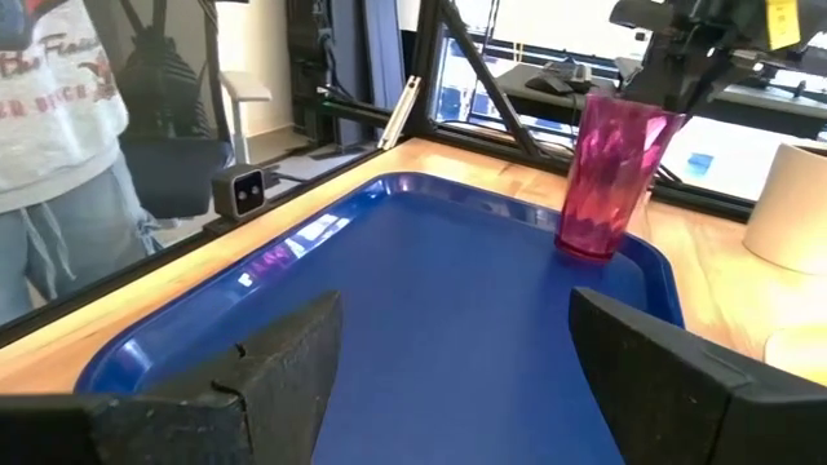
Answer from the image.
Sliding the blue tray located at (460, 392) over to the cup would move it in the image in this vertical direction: up.
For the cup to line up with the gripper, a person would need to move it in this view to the left.
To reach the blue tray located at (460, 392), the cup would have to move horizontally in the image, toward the left.
